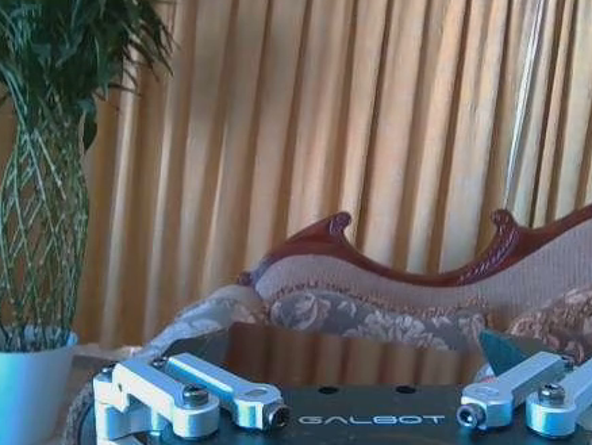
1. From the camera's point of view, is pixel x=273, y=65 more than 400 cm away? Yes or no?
No
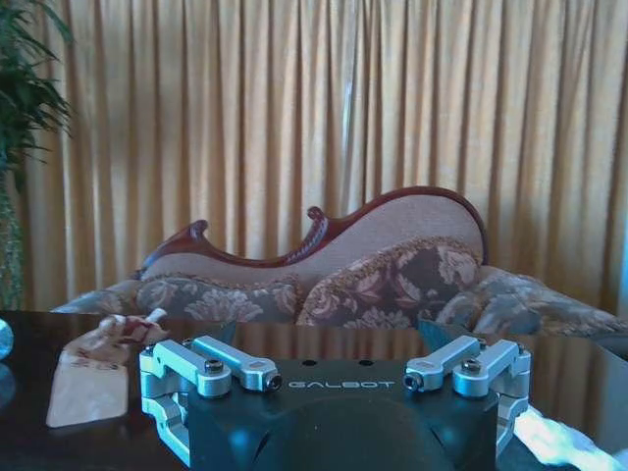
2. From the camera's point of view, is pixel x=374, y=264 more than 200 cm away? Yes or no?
No
